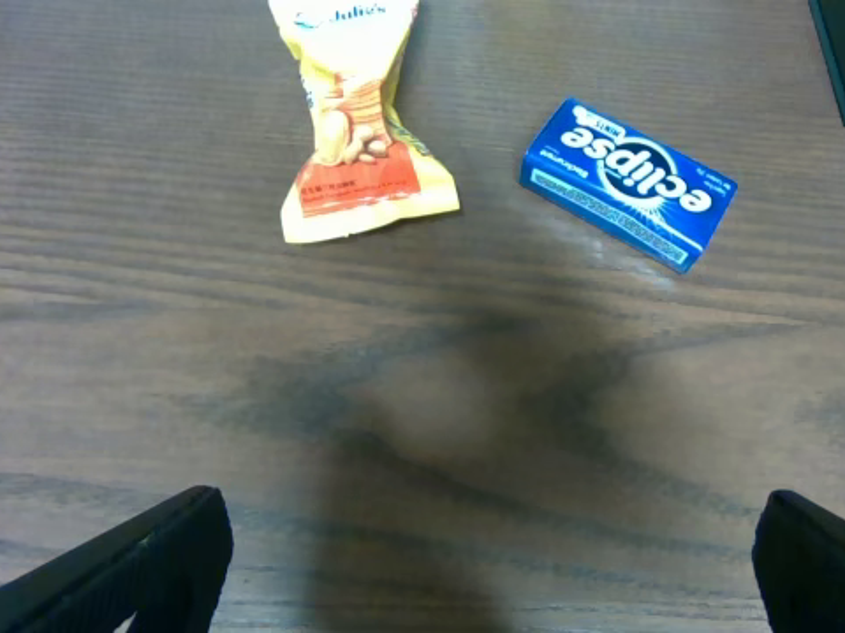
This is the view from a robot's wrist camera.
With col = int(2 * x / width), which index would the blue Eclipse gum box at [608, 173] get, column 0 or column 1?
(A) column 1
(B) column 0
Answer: A
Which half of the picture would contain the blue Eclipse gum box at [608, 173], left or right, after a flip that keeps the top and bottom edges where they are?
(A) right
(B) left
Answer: B
